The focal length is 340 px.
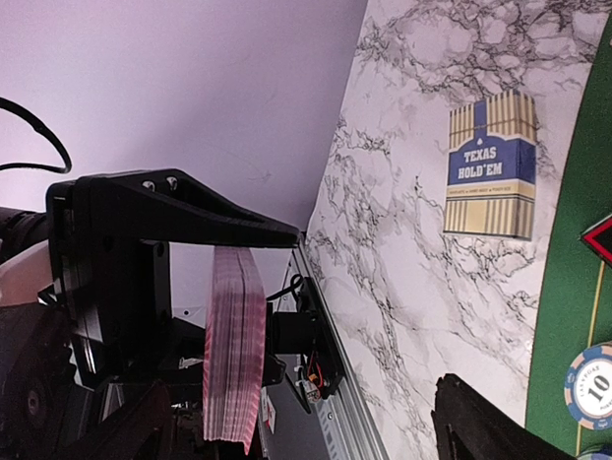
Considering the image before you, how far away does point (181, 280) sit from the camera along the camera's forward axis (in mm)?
658

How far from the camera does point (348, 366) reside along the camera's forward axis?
1.241ft

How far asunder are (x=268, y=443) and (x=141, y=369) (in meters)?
0.708

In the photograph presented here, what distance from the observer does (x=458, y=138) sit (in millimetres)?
215

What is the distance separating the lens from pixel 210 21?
1.406 feet

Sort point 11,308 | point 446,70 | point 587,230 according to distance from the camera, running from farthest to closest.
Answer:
point 446,70 → point 587,230 → point 11,308

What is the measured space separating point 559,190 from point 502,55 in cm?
11.0

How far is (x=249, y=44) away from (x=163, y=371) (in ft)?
1.560

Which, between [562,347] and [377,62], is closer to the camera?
[562,347]

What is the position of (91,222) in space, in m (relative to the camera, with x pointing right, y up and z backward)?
(-0.080, 0.003, -0.109)

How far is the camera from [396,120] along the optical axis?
0.338 m

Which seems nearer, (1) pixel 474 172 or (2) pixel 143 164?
(1) pixel 474 172

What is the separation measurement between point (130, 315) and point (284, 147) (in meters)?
0.459

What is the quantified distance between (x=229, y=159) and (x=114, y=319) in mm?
457

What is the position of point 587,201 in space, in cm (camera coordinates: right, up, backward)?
(14.5, 1.5, -13.3)

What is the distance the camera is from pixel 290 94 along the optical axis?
0.515m

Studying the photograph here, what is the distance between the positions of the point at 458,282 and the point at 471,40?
192 mm

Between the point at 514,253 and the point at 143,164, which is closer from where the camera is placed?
the point at 514,253

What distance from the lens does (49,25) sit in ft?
1.172

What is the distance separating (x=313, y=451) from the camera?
43.6 cm

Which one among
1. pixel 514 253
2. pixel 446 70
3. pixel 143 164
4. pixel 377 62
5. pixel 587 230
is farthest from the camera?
pixel 143 164

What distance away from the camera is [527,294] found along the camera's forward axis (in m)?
0.168

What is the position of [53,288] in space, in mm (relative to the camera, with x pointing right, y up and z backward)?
(-110, -25, -118)
